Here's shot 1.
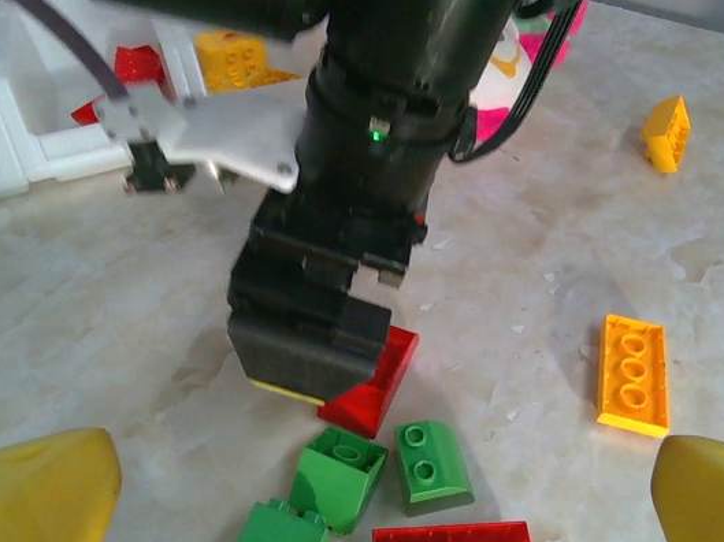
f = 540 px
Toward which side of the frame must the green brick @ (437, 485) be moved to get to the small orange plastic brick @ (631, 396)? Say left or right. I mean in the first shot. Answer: Right
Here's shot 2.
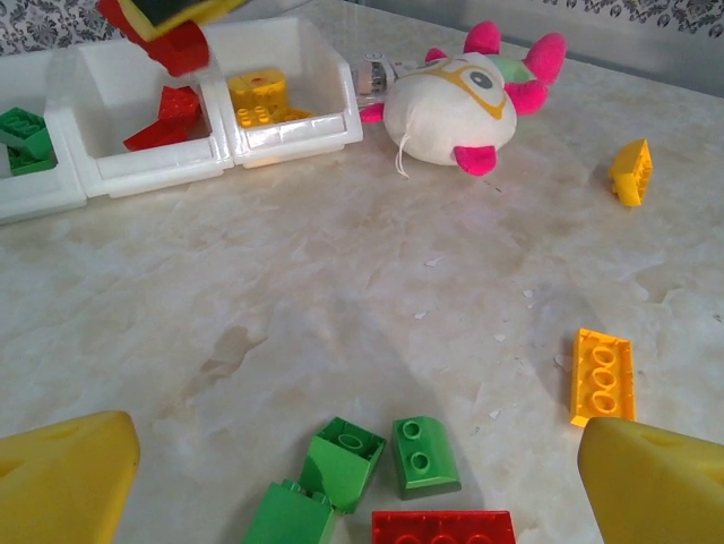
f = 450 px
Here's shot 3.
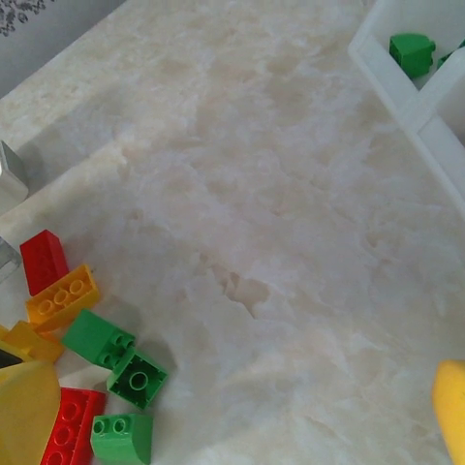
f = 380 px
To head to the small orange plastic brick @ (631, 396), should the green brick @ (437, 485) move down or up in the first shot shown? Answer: Up
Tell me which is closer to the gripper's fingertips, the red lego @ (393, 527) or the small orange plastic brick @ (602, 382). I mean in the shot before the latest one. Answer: The red lego
